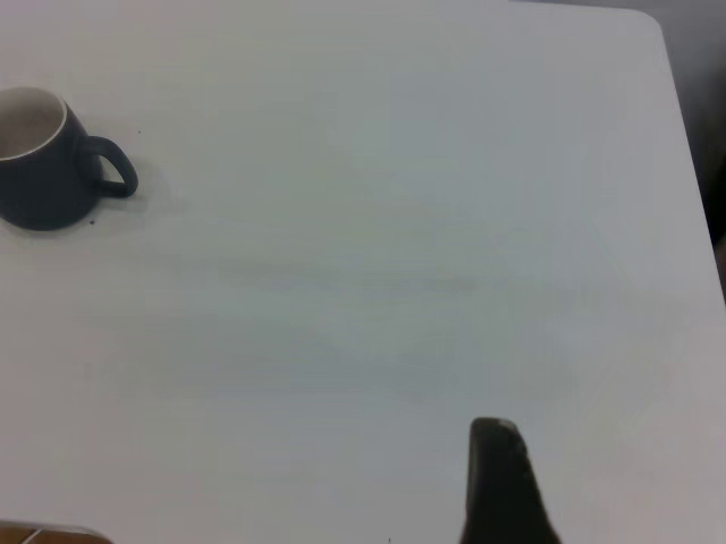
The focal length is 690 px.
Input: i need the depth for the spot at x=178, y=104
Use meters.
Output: 0.662 m, roughly.
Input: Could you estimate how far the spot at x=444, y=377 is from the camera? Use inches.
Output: The spot at x=444, y=377 sits about 20.2 in away.
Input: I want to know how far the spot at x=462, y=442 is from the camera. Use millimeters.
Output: I'd estimate 487 mm.
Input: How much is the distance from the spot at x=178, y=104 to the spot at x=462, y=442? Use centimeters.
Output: 41.1 cm or so.
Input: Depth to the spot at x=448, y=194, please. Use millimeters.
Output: 606 mm or so.
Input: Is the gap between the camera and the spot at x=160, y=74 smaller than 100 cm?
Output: Yep.
